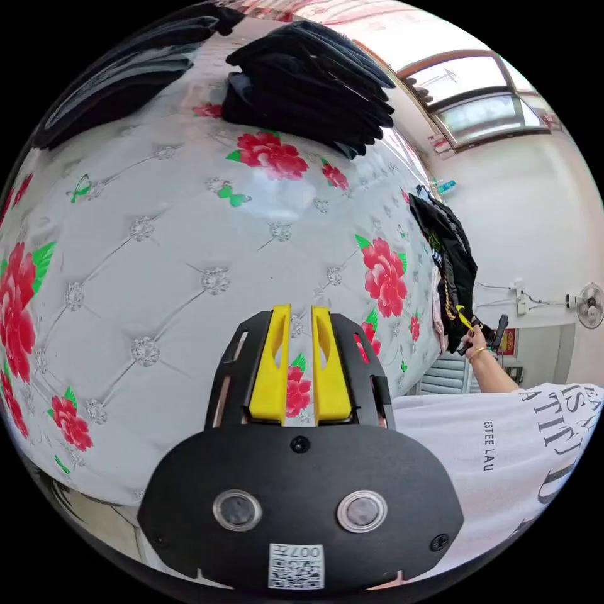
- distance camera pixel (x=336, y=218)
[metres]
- Approx. 0.338 metres.
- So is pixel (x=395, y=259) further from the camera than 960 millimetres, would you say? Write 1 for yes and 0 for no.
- 0
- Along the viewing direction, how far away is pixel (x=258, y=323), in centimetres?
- Approx. 10.1 centimetres.
